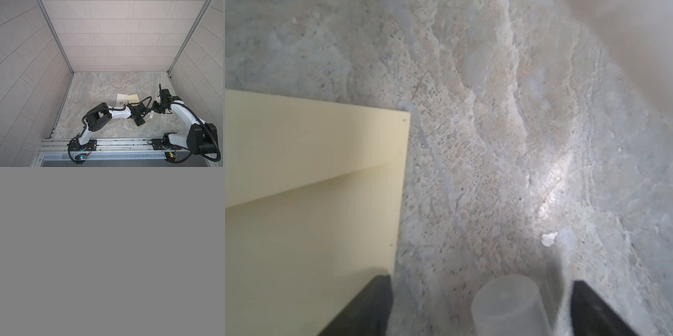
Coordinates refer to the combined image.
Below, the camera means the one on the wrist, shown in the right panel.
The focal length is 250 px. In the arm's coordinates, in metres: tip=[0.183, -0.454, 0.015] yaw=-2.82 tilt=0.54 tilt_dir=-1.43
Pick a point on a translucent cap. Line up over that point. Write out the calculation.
Translucent cap: pixel (505, 309)
Going straight down, the gripper lands at: (474, 277)
Gap right in the image ≈ 0.012 m
Gap up in the image ≈ -0.009 m
Image right, in the arm's axes = (cos(yaw), sin(yaw)) = (cos(-2.82), sin(-2.82)) = (-0.949, -0.316)
Image up, in the arm's axes = (-sin(yaw), cos(yaw)) = (0.316, -0.949)
Move = gap right × image right + gap up × image up = 0.012 × (-0.949, -0.316) + (-0.009) × (0.316, -0.949) = (-0.014, 0.005) m
New position = tip + move = (0.183, -0.454) + (-0.014, 0.005) = (0.169, -0.449) m
Distance to move = √((-0.014)² + 0.005²) = 0.015 m
Lined up already (within 0.02 m)? 0.015 < 0.02, so yes
